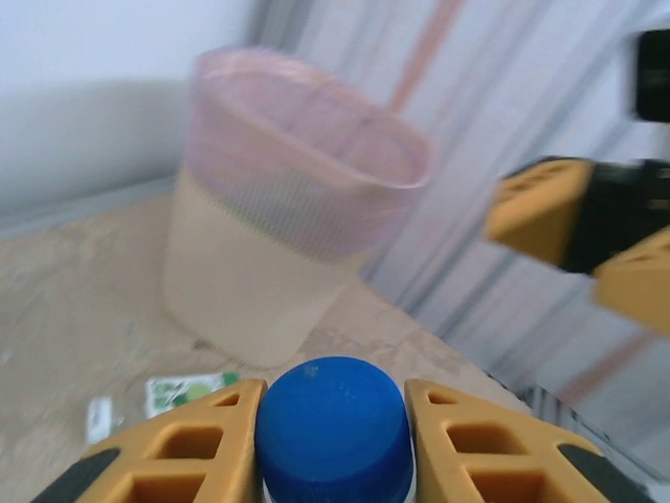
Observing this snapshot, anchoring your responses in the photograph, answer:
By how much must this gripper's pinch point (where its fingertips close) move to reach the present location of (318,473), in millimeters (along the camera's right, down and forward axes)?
(-3, 3, -26)

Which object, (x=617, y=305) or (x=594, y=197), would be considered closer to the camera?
(x=617, y=305)

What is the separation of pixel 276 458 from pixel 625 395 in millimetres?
795

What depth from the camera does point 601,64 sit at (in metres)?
0.543

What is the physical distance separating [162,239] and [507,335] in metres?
0.603

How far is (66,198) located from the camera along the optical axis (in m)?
0.662

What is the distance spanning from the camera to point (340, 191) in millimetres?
333

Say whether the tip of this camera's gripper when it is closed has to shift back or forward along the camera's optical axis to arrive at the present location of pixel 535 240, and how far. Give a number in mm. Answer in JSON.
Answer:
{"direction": "forward", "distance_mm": 117}

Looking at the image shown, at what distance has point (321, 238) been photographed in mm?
368

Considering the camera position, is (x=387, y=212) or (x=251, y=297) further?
(x=251, y=297)

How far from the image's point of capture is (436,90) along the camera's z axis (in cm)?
64.9

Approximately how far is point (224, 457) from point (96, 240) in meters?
0.587

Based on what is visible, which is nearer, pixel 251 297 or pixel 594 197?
pixel 594 197

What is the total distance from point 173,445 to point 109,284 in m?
0.509

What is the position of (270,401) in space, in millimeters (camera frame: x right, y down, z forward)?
(-12, 30, 79)

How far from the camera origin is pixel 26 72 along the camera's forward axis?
50.2 cm

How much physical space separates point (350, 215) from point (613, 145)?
45.2 centimetres

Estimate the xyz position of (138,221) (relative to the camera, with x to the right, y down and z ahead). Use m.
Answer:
(-0.295, -0.042, 0.624)

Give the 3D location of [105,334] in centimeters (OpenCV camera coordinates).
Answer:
(-25.7, 9.8, 46.2)

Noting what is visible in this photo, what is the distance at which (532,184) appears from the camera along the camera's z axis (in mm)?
206

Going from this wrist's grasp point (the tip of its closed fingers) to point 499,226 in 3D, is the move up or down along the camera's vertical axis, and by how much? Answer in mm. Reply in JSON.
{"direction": "up", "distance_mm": 45}

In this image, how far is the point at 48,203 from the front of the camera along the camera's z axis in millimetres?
640

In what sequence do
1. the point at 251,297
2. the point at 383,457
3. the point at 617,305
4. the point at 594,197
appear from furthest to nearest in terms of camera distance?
the point at 251,297
the point at 594,197
the point at 617,305
the point at 383,457

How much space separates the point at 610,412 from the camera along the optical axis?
2.229 feet

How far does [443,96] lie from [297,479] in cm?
67.0

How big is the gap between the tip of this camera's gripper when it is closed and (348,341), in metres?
0.533

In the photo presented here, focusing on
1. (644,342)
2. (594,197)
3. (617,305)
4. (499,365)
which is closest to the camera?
(617,305)
